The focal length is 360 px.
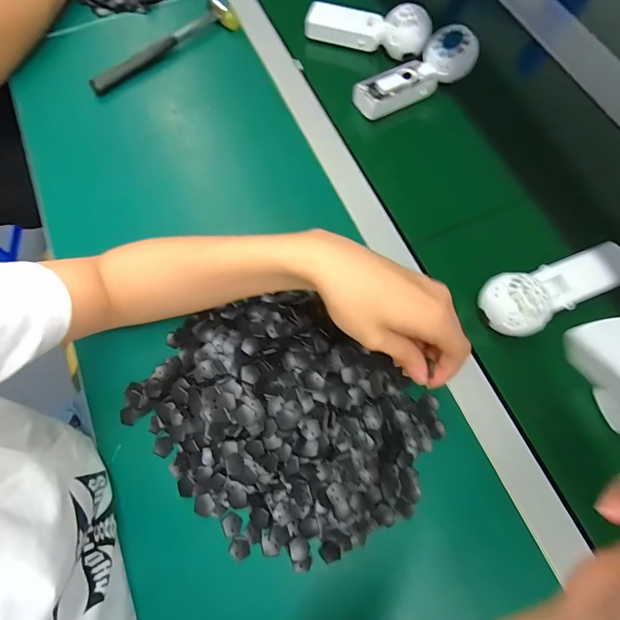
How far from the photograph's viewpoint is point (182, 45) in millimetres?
526

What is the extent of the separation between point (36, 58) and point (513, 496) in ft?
2.73

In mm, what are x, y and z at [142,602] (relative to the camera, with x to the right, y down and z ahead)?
(-151, 263, 329)

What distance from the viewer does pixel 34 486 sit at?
230 mm

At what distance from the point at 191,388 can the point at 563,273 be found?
40.6 cm

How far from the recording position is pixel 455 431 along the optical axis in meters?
0.41

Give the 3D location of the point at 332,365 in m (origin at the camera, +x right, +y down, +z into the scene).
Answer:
(0.022, 0.055, 0.369)

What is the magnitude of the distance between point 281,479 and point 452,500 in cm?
16.9

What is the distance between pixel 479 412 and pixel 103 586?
0.37 m

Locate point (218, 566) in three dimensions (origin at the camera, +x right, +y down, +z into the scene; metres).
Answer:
(-0.088, 0.244, 0.351)

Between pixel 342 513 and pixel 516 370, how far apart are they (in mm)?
257

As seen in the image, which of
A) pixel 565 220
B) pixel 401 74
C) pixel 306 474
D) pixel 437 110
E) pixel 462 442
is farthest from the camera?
pixel 565 220

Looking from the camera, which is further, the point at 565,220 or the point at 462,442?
the point at 565,220

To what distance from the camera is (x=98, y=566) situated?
0.27 m

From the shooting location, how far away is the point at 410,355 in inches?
11.09

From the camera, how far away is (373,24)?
508 millimetres

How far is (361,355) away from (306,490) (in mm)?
138

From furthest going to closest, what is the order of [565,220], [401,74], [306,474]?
[565,220], [401,74], [306,474]

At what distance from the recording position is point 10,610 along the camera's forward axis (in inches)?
7.53

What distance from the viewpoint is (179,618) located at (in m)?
0.33

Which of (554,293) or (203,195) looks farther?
(203,195)

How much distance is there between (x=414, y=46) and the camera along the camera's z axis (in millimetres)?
501

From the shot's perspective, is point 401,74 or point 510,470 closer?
point 510,470
